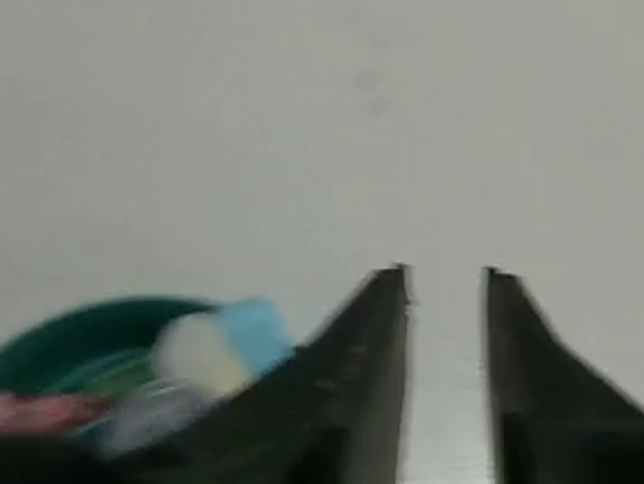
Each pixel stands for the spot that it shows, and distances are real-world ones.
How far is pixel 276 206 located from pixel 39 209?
0.105m

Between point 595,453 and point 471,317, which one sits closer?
point 595,453

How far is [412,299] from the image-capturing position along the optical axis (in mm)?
424

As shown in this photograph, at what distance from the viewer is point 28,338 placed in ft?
1.041

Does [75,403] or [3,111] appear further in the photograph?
[3,111]

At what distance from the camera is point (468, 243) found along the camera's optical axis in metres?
0.438

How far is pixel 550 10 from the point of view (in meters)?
0.489

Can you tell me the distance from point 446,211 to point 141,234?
0.475 feet

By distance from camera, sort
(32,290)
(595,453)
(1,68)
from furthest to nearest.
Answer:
(1,68) > (32,290) > (595,453)

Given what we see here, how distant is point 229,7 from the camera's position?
1.541 feet

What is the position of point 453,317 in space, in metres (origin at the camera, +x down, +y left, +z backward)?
(0.036, -0.063, -0.425)

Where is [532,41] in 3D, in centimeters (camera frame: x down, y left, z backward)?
(-11.2, -11.8, -48.1)

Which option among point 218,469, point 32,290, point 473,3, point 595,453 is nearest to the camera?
point 595,453

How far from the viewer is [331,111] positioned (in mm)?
455

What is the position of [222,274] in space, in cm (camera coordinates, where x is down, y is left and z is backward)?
(1.4, 4.4, -42.4)

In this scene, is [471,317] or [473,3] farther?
[473,3]

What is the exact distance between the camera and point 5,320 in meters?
0.409

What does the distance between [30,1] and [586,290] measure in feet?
1.022

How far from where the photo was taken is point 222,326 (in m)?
0.294

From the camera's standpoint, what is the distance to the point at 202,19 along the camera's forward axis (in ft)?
1.529

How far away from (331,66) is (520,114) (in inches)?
4.09

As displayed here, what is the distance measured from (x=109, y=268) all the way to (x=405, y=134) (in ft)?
0.509

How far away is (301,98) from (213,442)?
384mm
